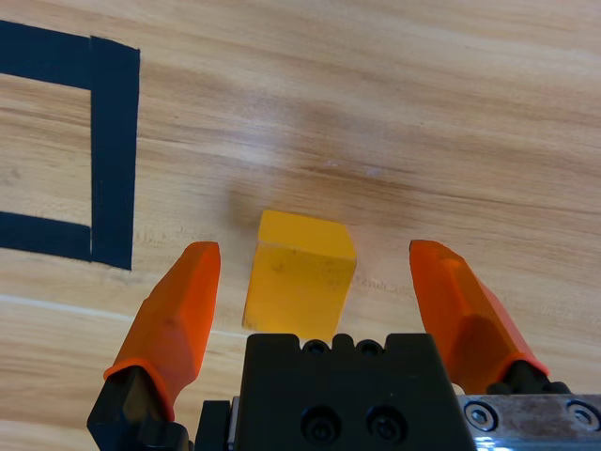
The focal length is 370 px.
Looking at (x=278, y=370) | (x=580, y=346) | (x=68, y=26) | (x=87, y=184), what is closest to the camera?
(x=278, y=370)

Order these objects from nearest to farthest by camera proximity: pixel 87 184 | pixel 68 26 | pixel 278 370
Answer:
pixel 278 370
pixel 68 26
pixel 87 184

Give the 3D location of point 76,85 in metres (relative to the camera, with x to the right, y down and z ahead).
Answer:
(-0.093, -0.062, 0.152)

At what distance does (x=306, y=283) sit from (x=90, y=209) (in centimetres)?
11.2

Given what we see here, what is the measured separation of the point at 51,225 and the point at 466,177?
19.6 centimetres

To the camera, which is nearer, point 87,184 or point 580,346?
point 87,184

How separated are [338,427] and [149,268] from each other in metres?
0.15

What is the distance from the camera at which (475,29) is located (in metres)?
0.14

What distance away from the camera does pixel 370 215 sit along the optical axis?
173mm

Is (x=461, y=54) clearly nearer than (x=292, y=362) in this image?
No

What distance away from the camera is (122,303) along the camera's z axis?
0.630ft

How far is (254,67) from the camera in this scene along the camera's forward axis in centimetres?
14.9

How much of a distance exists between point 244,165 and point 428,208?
0.285 feet

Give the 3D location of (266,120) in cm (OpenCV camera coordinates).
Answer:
(-1.5, -4.8, 15.7)

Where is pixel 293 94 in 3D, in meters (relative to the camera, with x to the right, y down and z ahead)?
(-0.003, -0.058, 0.153)

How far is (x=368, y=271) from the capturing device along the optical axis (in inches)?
7.25

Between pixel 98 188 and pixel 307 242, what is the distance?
4.08 inches

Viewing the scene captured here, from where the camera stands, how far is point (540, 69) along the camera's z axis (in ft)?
0.49

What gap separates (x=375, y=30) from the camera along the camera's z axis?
144 mm

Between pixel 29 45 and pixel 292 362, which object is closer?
pixel 292 362

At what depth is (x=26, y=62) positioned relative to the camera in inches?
5.84

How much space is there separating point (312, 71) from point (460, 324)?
0.11 m

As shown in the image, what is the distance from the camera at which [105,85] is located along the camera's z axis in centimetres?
15.2
